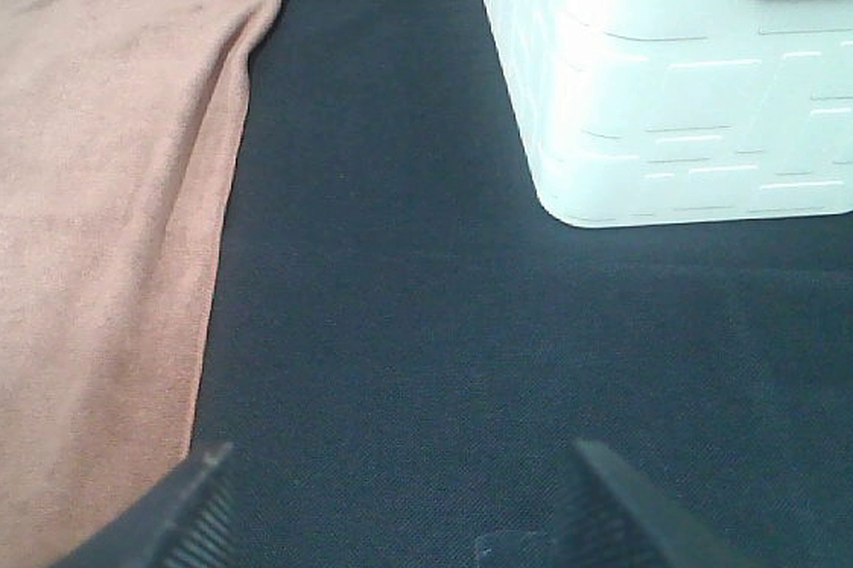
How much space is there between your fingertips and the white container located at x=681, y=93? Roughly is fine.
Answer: Measured from the fingertips, the white container located at x=681, y=93 is 12in away.
